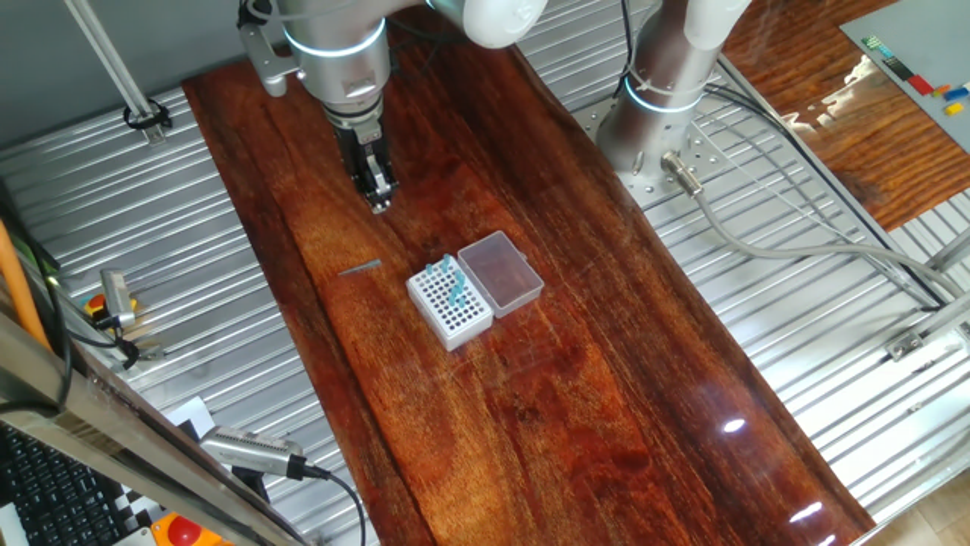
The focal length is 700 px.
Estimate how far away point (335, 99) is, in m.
0.737
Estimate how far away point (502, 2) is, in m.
0.613
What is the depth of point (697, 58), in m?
0.984
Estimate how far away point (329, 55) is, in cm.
68.3
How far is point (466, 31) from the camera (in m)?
0.644
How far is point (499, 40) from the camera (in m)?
0.650
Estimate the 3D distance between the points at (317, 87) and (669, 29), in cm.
50.6
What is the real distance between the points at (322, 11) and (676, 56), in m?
0.550
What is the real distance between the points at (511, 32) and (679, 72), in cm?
44.4
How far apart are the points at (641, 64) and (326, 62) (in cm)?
52.7
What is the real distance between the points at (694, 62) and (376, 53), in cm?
50.0
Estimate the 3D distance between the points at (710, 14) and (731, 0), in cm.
3.1
